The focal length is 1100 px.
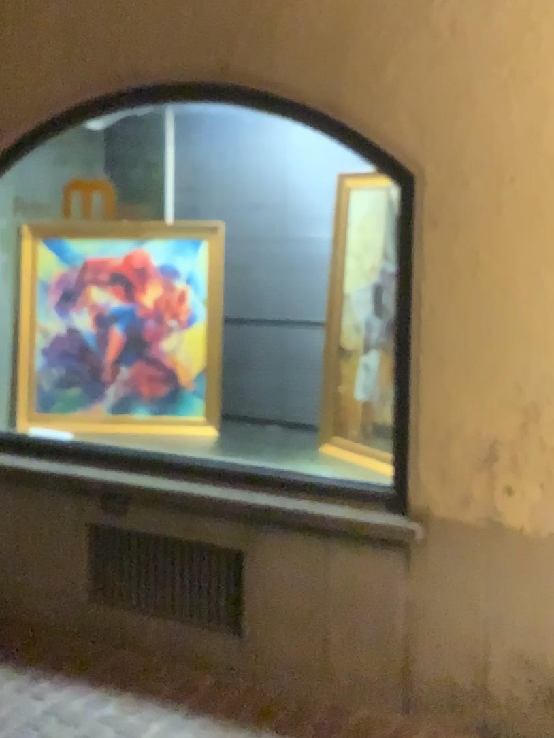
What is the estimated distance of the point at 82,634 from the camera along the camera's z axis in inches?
168

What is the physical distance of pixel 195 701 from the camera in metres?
3.80

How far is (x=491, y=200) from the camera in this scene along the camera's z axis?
341cm

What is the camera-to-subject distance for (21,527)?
4457mm

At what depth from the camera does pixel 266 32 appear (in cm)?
371

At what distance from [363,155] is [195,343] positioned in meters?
1.44

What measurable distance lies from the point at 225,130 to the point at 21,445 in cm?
166

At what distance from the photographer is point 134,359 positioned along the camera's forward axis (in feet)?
15.7

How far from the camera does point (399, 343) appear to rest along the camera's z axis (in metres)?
3.60

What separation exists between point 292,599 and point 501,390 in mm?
1073

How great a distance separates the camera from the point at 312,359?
15.5 feet

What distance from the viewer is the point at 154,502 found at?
4.11 metres

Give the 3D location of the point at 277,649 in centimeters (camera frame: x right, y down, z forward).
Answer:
(0, 98, 395)

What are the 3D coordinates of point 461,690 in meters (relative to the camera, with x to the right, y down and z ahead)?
(0.58, 1.02, 3.64)

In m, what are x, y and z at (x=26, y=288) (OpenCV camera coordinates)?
(-1.09, -0.35, 4.76)
